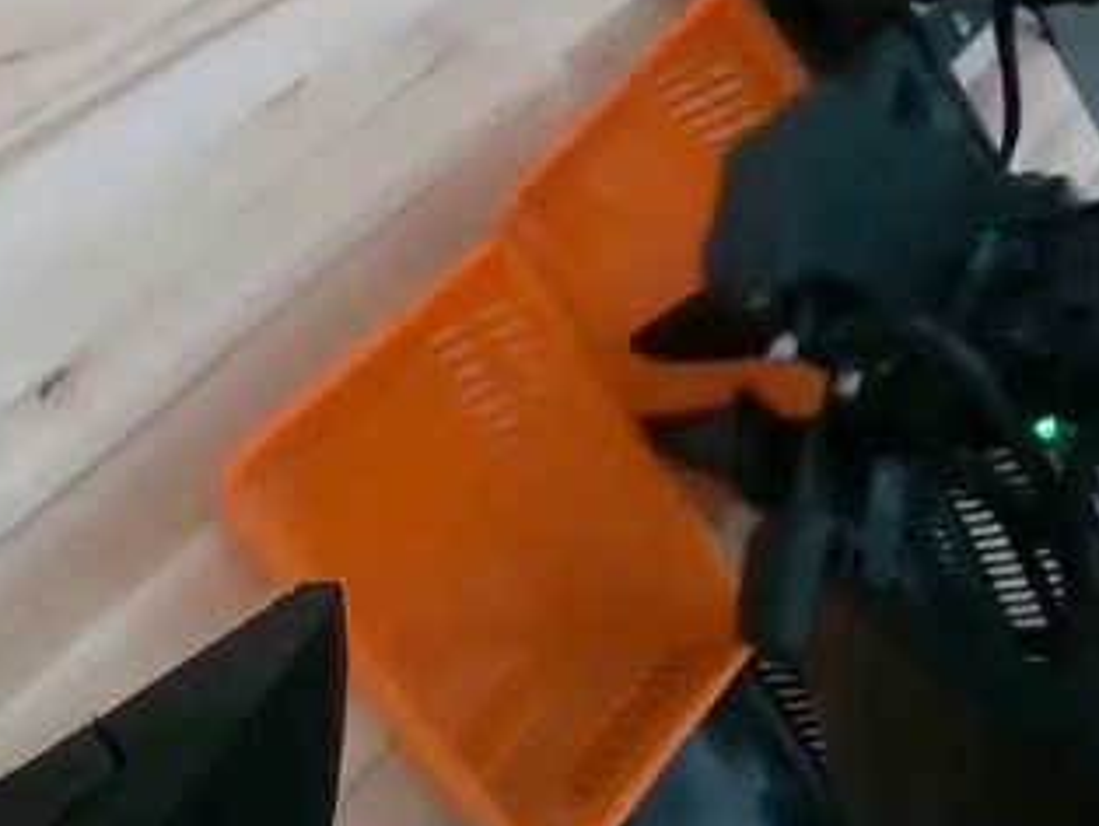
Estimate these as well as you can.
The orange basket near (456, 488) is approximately 16 centimetres in width.
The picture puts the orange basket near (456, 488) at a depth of 37 centimetres.
